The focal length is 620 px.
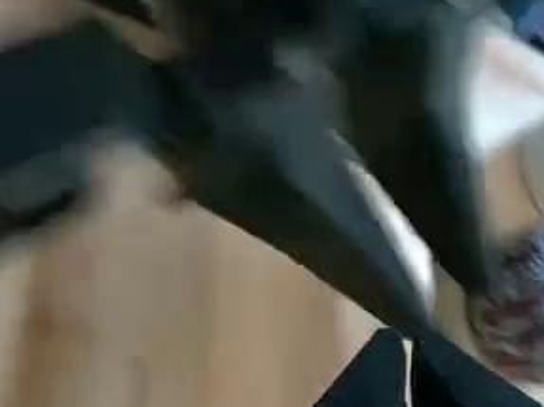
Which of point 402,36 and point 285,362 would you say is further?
point 285,362

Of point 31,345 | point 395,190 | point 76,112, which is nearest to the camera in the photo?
point 76,112

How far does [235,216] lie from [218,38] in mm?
47

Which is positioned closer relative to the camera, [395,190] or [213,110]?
[213,110]

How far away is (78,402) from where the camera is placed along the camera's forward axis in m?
0.286

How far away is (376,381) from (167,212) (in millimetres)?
282

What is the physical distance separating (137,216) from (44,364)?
0.297 feet

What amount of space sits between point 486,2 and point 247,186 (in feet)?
0.285

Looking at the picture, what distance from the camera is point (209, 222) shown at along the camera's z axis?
14.29 inches

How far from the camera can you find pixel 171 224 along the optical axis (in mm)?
350

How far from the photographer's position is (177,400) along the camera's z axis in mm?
307

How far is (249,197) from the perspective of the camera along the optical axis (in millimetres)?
157

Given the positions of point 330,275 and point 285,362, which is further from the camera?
point 285,362

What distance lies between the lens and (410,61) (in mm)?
166

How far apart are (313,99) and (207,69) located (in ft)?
0.077

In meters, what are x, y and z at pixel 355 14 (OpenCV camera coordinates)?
(0.022, -0.049, 0.162)

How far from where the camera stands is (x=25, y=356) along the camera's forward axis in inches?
11.17

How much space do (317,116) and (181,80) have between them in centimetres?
3.0

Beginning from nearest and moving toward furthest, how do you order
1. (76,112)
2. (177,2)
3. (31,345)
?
(76,112)
(177,2)
(31,345)

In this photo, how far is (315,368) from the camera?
356mm

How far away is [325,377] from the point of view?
0.356m

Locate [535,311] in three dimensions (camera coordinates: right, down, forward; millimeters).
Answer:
(91, 37, 201)

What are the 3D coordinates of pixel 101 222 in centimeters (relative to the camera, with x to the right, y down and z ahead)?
(-8.5, 1.0, 33.0)
